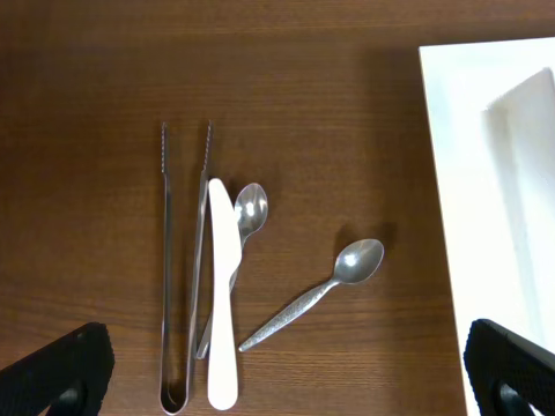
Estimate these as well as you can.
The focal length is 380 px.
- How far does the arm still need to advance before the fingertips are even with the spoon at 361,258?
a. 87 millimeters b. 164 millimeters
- b
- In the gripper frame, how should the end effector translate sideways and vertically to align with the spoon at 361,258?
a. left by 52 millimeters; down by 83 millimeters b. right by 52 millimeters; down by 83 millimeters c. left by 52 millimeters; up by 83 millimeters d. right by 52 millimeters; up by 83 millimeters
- b
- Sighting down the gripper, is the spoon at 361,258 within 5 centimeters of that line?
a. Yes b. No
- b
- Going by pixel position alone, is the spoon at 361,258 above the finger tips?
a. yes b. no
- a
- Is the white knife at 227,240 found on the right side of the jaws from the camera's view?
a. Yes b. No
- b
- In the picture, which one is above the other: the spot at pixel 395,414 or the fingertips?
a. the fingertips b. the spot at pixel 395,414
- a
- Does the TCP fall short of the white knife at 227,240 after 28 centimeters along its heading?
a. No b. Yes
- a
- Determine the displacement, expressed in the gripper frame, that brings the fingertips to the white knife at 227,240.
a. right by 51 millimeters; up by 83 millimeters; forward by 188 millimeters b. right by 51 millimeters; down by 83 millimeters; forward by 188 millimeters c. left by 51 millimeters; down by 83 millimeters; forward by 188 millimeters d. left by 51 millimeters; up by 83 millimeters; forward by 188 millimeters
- c
